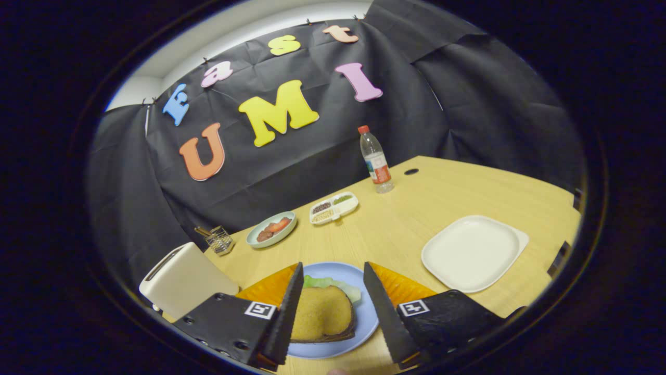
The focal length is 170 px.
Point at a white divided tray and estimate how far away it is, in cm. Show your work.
Position in the image: (334, 207)
Endpoints: (309, 219), (357, 198)
Span in the image = √((357 - 309)² + (219 - 198)²) = 52 px
True span ≈ 17.0 cm
Distance = focal length × true span / span in the image = 170 × 17.0 / 52 = 55.6 cm
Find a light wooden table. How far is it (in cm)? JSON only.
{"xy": [396, 229], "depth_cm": 32.2}
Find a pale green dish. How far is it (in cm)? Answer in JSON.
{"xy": [272, 229], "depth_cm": 52.1}
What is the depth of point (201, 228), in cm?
43.0
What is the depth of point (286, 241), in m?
0.452
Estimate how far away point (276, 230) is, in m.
0.518
